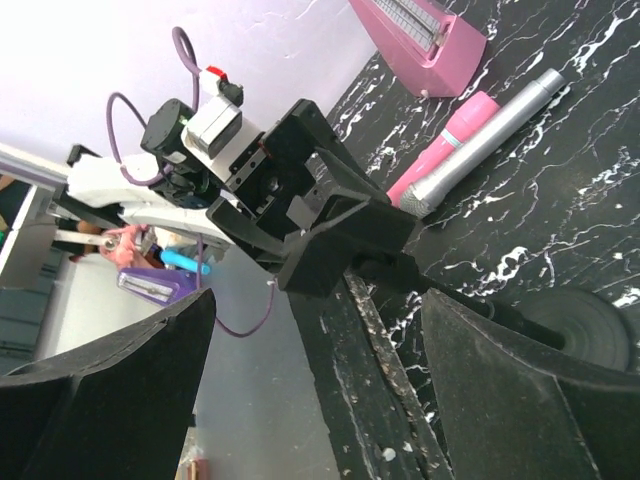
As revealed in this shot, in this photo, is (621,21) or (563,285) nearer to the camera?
(563,285)

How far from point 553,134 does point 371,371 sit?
1.194 feet

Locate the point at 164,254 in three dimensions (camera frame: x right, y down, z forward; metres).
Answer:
(-0.462, 0.031, 1.160)

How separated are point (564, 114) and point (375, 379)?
390mm

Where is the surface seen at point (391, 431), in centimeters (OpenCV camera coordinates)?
(8.7, 22.8, 47.5)

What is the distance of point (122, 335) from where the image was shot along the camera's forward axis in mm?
95

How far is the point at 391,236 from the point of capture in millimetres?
163

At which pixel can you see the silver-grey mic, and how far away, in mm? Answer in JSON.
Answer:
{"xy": [502, 122], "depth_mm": 459}

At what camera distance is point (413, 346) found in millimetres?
487

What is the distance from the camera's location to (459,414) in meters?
0.107

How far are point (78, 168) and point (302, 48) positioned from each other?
47.6 cm

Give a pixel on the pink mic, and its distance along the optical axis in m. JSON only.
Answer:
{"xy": [440, 150], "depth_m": 0.514}

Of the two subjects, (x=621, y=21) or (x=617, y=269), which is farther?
(x=621, y=21)

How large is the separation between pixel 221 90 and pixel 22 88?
620 mm

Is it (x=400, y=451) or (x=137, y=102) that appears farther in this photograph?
(x=137, y=102)

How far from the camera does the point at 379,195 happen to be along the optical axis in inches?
14.39

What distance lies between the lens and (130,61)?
0.719 meters

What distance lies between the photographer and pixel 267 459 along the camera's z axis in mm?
630

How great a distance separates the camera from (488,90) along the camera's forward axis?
52.5 cm
